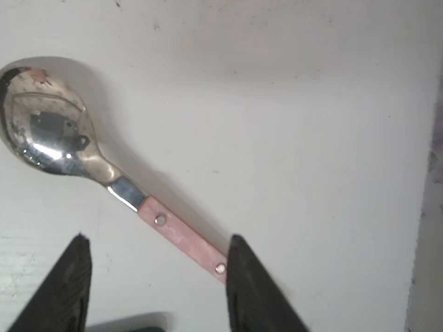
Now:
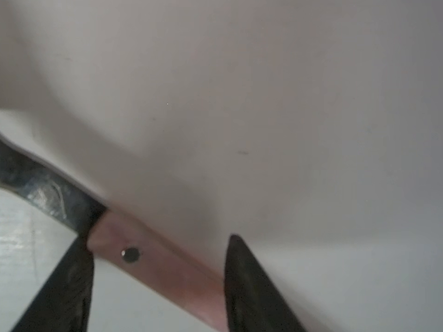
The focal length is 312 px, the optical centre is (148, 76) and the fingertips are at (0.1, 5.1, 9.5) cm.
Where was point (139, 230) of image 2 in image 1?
[164, 208]
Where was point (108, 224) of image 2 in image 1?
[148, 204]
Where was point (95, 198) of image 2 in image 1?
[142, 190]
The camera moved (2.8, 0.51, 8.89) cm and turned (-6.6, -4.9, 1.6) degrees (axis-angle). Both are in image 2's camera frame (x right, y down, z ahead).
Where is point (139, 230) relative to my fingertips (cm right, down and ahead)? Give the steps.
In image 1: (164, 208)
Lens distortion: small, but non-square pixels can throw off triangulation
Estimated depth ≈ 9.0 cm
Right of the camera ≈ -0.3 cm
Down from the camera ≈ 4.1 cm
From the fingertips = (right, down, depth) − fingertips = (-0.3, 4.1, 9.0) − (0.1, 5.1, 9.5) = (-0.4, -1.0, -0.5) cm
Would the fingertips close on that exact spot? maybe
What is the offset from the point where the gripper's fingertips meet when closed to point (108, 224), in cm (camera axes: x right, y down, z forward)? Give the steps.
In image 1: (148, 204)
Lens distortion: small
Without the rotation = (148, 204) rotated by (6.6, 4.9, -1.6) degrees = (177, 164)
Disparity in x = 177 − 108 = 69 px
Pixels from centre = 177 − 148 = 29 px
Depth = (focal length × move right − pixels from centre × move ahead) / disparity = (312 × 2.8 − 29 × 8.89) / 69 = (873.6 − 257.81) / 69 = 615.79 / 69 = 8.9 cm
Right of the camera ≈ -1.2 cm
Down from the camera ≈ 4.0 cm
From the fingertips = (right, down, depth) − fingertips = (-1.2, 4.0, 8.9) − (0.1, 5.1, 9.5) = (-1.3, -1.1, -0.6) cm
Would the fingertips close on that exact spot? maybe
